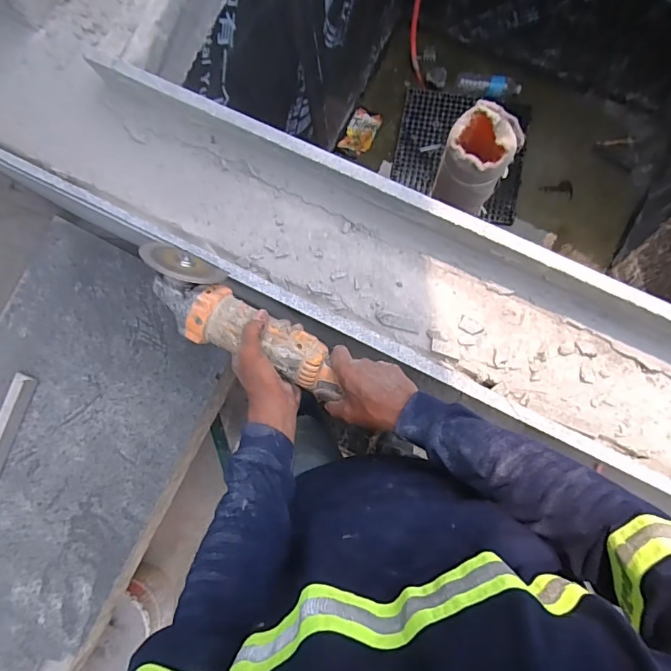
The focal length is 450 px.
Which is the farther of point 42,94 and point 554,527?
point 42,94

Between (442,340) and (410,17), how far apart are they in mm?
1550

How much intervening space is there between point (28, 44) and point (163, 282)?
0.50 meters

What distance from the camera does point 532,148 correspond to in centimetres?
168.4

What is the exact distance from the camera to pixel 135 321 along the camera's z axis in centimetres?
92.7

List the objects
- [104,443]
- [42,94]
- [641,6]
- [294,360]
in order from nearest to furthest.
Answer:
1. [294,360]
2. [42,94]
3. [104,443]
4. [641,6]

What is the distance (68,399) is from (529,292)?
2.963 feet

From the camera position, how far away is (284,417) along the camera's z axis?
0.52 m

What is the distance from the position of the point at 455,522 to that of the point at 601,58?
5.723 feet

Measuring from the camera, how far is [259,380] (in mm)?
523

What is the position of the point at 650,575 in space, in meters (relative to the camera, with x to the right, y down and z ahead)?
(0.208, 0.159, 0.296)

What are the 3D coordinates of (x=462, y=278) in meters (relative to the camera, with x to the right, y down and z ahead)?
(0.179, -0.081, 0.631)

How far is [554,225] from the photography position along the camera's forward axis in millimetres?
1708

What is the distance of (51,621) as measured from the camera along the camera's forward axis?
88.4 centimetres

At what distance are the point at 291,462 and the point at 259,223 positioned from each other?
0.35 meters

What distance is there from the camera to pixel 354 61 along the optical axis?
5.082ft

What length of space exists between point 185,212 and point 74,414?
21.07 inches

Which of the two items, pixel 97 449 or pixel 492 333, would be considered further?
pixel 97 449

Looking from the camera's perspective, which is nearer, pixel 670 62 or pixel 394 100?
pixel 670 62

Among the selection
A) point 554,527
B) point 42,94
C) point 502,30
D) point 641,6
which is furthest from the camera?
point 502,30

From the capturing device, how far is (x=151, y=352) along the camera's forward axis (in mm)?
924

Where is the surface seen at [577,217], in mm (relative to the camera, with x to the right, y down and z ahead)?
(914, -447, 1697)

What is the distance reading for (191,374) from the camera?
3.002ft
